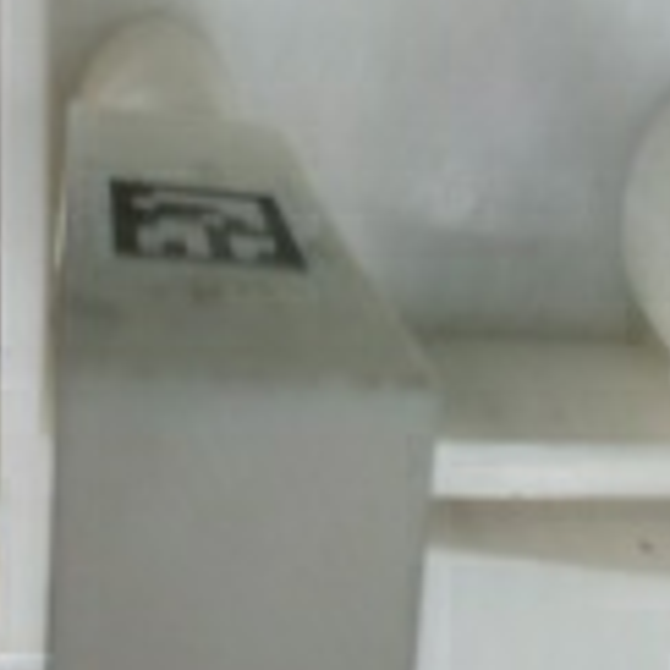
depth of the spot at pixel <480, 118>: 18cm
straight-line distance the spot at pixel <381, 623> to the spot at pixel <480, 118>: 11cm
which nearer the spot at pixel <46, 189> vs the spot at pixel <497, 189>: the spot at pixel <46, 189>
